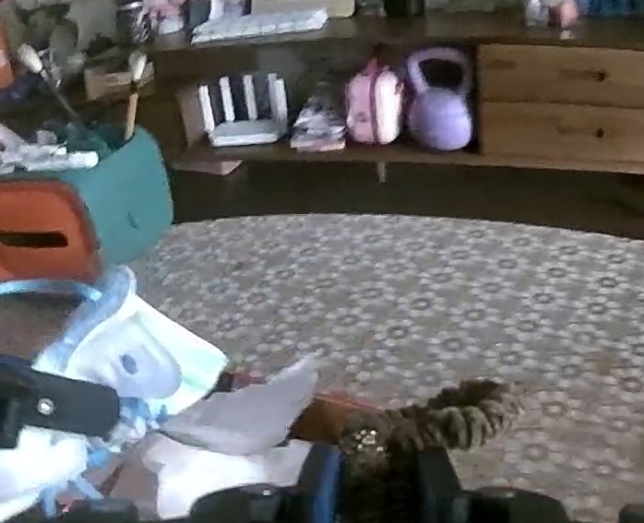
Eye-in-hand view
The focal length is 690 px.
| the spot at pixel [166, 5] observed depth | 6.7 feet |
| the spot at pixel [188, 179] observed depth | 7.0 feet |
| the spot at pixel [350, 83] observed depth | 5.8 feet |
| the spot at pixel [301, 155] observed depth | 6.2 feet |
